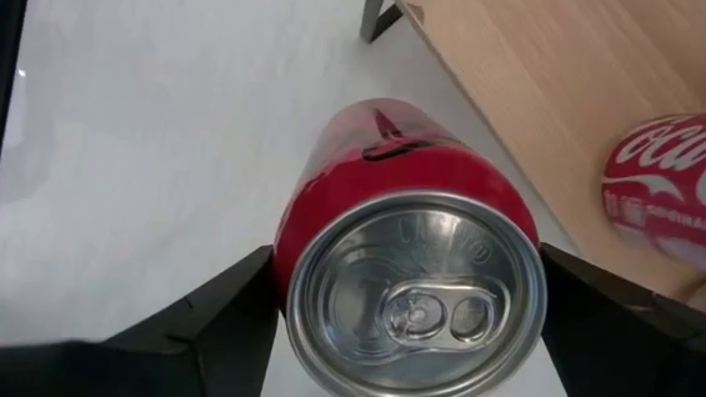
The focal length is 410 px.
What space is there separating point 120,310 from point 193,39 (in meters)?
0.24

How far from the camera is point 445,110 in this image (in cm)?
33.8

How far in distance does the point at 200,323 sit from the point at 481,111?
0.17m

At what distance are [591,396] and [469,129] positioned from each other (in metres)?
0.28

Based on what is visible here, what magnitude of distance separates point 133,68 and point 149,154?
7.0cm

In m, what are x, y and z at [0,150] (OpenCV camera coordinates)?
(-0.287, -0.039, 0.338)

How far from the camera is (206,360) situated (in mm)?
61

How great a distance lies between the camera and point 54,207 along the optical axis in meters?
0.35

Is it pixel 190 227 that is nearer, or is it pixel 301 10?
pixel 301 10

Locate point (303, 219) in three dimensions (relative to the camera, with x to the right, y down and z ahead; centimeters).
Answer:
(-1.1, 0.4, 8.7)

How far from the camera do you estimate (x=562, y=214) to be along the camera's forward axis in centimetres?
20.2

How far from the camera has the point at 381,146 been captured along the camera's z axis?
90 millimetres

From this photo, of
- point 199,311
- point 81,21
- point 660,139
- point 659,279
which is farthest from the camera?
point 81,21

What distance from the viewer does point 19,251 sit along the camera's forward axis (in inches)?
13.85

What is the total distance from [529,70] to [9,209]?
410mm

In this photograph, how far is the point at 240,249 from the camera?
1.164ft

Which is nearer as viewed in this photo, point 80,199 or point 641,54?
point 641,54

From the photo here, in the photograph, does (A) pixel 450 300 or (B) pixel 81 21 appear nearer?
(A) pixel 450 300

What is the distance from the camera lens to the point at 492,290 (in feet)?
0.27

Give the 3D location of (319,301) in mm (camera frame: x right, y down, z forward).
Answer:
(-7, 21, 83)

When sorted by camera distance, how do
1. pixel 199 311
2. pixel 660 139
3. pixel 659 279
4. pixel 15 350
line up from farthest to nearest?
pixel 659 279 > pixel 660 139 > pixel 199 311 > pixel 15 350

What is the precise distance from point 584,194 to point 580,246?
0.03 metres

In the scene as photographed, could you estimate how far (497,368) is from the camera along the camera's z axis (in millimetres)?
86
